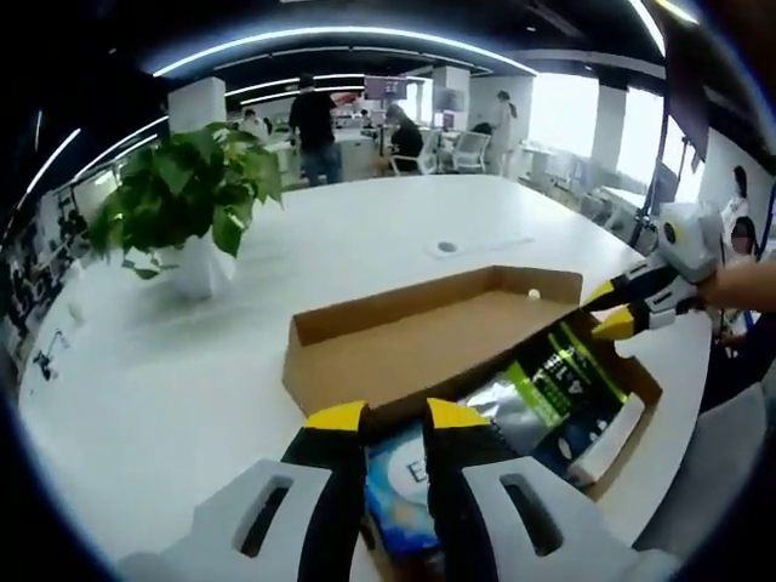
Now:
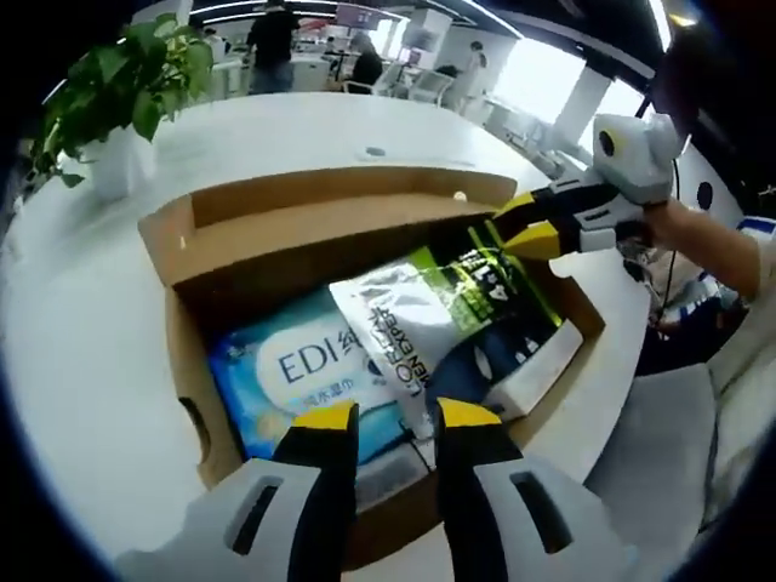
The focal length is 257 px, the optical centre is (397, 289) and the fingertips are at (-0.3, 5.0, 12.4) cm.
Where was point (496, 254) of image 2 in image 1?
[572, 352]
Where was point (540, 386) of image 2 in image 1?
[608, 455]
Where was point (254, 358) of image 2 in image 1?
[385, 466]
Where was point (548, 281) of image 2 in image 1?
[615, 365]
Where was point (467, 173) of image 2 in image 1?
[537, 271]
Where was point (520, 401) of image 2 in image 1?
[592, 471]
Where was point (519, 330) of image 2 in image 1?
[592, 415]
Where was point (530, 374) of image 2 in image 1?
[601, 448]
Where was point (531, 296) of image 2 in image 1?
[602, 383]
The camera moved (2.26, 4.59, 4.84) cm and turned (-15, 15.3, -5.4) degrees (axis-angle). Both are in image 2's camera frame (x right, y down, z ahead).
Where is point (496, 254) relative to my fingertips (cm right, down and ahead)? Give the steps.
In image 1: (572, 352)
Lens distortion: too large to triangulate
Estimated depth: about 21.3 cm
Right of the camera: about 8.7 cm
Down from the camera: about -3.1 cm
From the fingertips = (right, down, depth) - fingertips = (8.7, -3.1, 21.3) - (-0.3, 5.0, 12.4) = (9.0, -8.1, 8.9) cm
Between the fingers? no
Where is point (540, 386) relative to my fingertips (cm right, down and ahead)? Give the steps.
In image 1: (608, 455)
Lens distortion: too large to triangulate
Estimated depth: about 15.0 cm
Right of the camera: about 10.0 cm
Down from the camera: about 6.8 cm
From the fingertips = (right, down, depth) - fingertips = (10.0, 6.8, 15.0) - (-0.3, 5.0, 12.4) = (10.3, 1.8, 2.6) cm
Between the fingers? no
